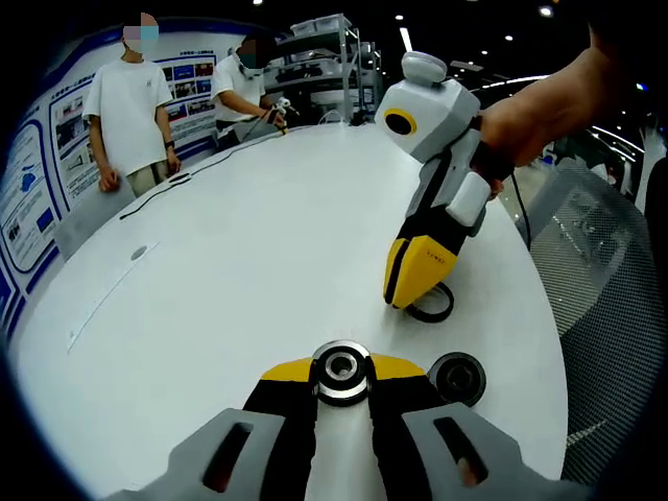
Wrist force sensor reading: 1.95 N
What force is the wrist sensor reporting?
The wrist sensor is reporting a force of 1.95 N.
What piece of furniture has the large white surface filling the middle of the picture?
Table
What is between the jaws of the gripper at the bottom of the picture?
The gripper has a round black and silver part with a hole in its centre between its jaws.
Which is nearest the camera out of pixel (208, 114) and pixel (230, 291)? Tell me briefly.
Checking pixel (208, 114) against pixel (230, 291), the one with less depth is pixel (230, 291).
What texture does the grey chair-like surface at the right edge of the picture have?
A fine mesh
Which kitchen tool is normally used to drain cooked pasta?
A colander
